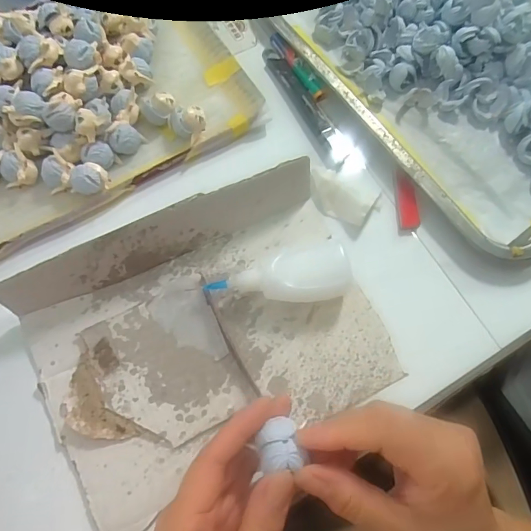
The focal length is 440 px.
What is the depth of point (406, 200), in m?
0.361
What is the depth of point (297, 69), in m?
0.397
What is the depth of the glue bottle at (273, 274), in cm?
32.2
